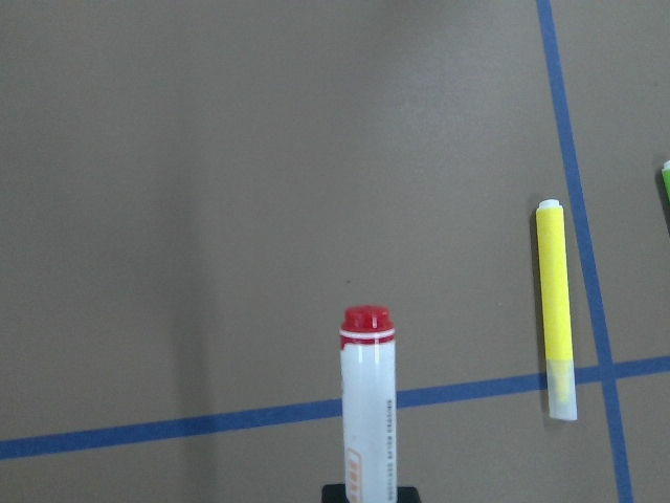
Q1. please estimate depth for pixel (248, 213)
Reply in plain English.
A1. Depth: 29.9cm.

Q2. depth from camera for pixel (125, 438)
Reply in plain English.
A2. Close to 27.5cm.

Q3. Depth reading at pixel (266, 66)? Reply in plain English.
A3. Estimated at 31.0cm.

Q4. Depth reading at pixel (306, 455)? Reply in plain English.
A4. I'd say 28.8cm.

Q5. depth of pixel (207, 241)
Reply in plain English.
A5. Approximately 29.4cm.

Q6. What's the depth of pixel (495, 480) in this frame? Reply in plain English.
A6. 30.1cm or so.

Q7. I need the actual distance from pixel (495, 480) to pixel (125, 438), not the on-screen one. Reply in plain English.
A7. 22.3cm

